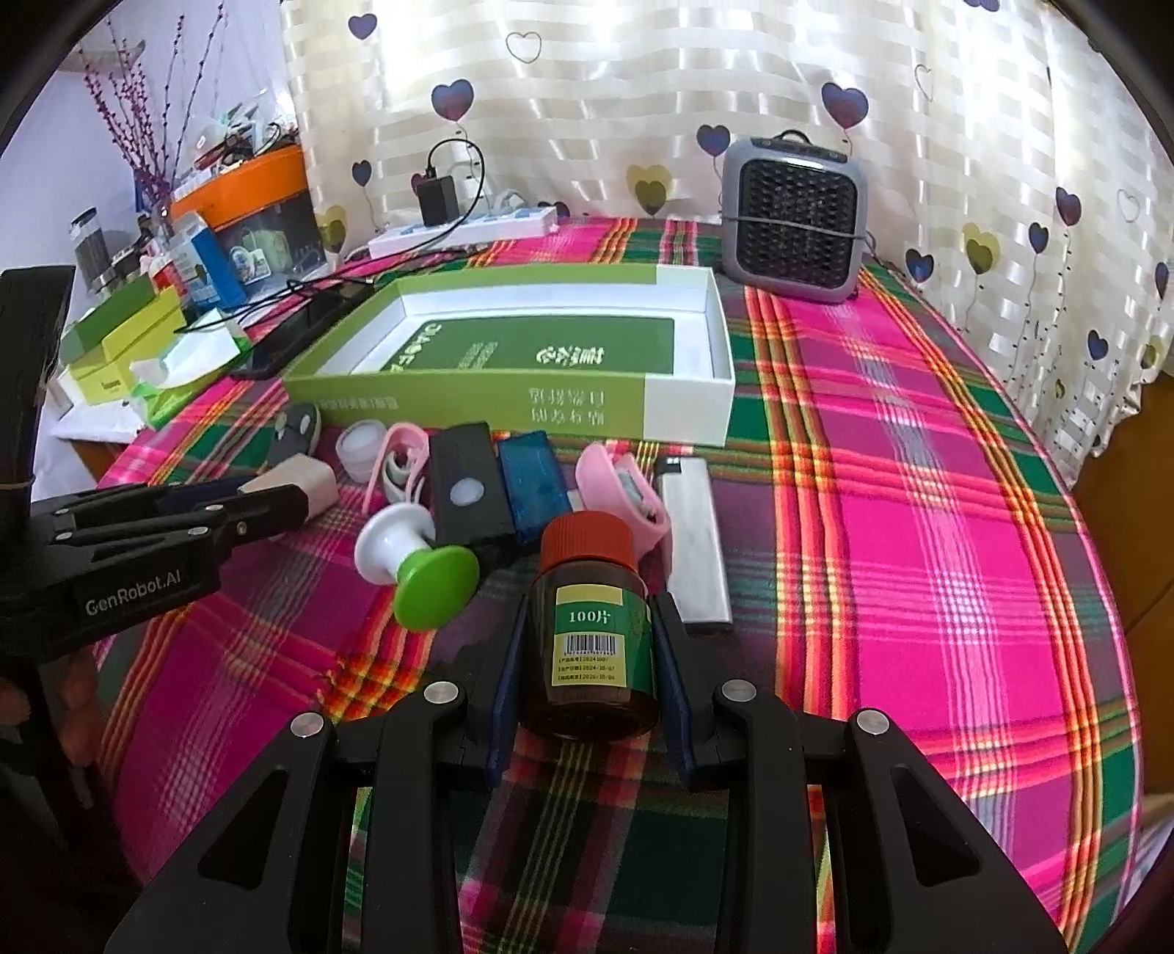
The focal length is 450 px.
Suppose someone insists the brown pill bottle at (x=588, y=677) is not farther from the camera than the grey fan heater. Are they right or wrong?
right

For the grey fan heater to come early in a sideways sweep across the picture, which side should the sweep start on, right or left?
right

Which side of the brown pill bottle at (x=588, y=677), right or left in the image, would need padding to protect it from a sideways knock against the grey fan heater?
right

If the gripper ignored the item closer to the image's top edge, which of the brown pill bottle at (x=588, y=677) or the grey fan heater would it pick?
the brown pill bottle

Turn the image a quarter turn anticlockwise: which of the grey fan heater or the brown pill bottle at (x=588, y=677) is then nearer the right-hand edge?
the brown pill bottle

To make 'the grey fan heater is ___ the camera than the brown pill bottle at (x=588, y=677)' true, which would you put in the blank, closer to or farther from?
farther from

